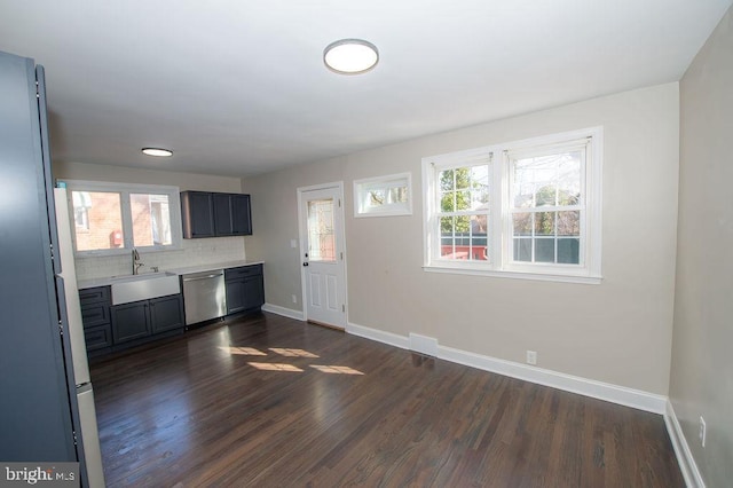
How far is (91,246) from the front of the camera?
4.09 meters

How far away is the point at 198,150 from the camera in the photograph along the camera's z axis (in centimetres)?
361

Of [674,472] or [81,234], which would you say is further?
[81,234]

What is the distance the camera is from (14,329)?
1.21m

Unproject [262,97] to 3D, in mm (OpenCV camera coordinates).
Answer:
(-774, -1091, 2225)

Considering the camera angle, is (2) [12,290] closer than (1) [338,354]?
Yes

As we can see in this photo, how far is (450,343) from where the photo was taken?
3.32 meters

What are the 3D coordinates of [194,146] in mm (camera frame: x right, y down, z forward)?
(-1967, -1117, 3398)

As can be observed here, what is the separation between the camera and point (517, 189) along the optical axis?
2891 millimetres

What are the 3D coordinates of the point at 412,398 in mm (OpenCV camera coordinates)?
(409, 1359, 2627)

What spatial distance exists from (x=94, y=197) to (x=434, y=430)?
5101mm

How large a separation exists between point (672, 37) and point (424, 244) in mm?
2362

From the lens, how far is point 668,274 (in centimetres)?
221

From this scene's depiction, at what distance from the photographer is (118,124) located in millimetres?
2629

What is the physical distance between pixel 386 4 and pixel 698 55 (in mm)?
1912

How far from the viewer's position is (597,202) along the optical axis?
2.42 m

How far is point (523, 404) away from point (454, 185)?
85.5 inches

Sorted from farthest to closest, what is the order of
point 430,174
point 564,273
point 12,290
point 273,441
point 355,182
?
1. point 355,182
2. point 430,174
3. point 564,273
4. point 273,441
5. point 12,290

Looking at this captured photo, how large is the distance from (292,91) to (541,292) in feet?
8.85

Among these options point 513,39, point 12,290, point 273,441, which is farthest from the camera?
point 273,441

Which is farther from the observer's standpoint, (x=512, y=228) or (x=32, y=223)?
(x=512, y=228)

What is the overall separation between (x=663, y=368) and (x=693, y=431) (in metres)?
0.66

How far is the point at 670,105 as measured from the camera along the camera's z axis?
7.00ft
